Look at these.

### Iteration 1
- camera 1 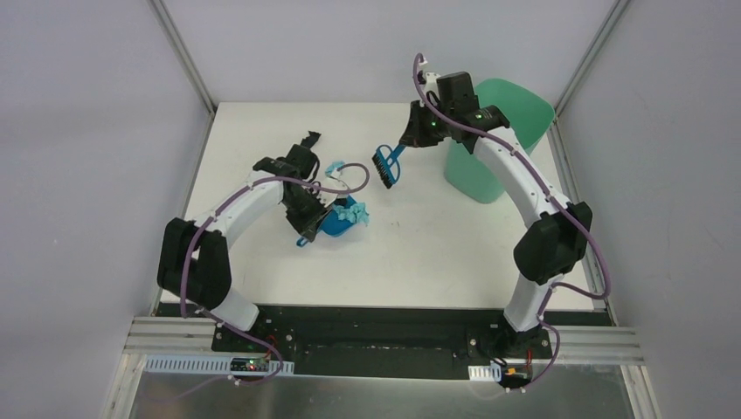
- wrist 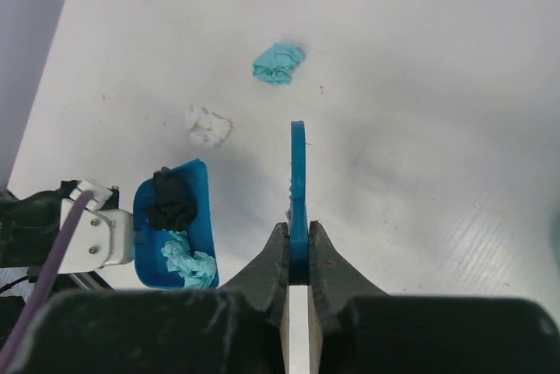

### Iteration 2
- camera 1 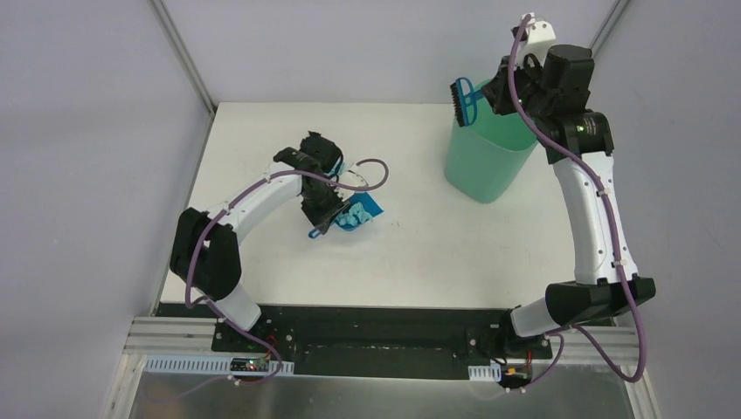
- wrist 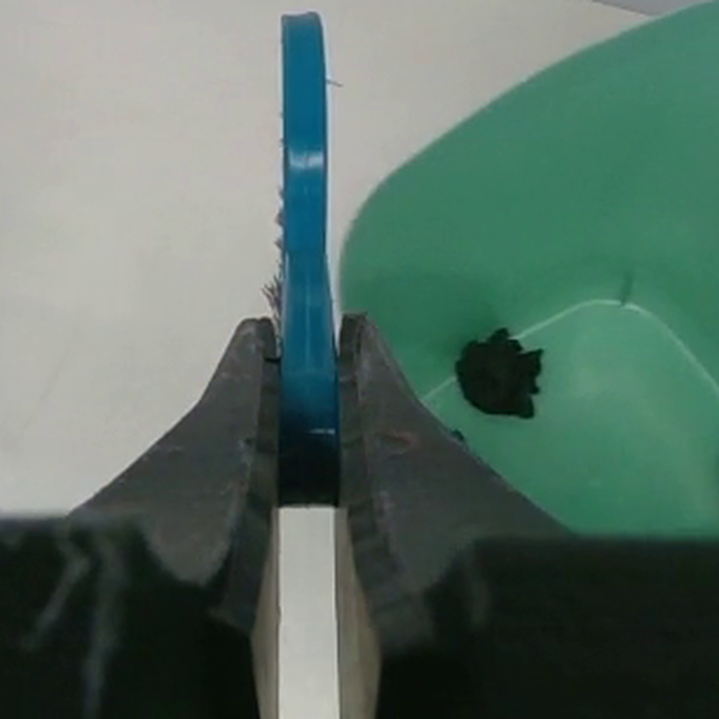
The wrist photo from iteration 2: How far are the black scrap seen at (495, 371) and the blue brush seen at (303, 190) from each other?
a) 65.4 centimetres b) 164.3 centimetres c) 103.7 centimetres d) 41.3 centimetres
d) 41.3 centimetres
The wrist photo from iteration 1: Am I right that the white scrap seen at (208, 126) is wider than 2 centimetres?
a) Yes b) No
a) Yes
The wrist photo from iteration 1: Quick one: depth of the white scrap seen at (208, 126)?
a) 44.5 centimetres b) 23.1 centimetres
a) 44.5 centimetres
